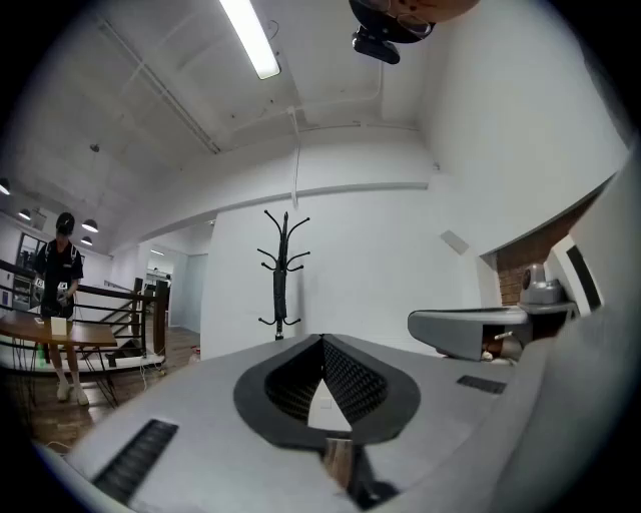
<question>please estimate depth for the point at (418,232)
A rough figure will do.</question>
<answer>43 inches</answer>
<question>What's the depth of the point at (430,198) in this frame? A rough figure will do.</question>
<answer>45 inches</answer>
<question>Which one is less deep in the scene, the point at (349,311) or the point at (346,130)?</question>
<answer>the point at (349,311)</answer>
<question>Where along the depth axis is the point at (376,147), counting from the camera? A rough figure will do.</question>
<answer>54 inches</answer>
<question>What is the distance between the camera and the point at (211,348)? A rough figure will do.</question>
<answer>47 inches</answer>
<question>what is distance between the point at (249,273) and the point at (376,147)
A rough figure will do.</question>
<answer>71 inches</answer>
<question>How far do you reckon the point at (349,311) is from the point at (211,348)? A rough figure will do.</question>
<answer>56 inches</answer>
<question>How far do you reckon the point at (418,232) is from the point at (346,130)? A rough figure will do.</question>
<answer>59 inches</answer>
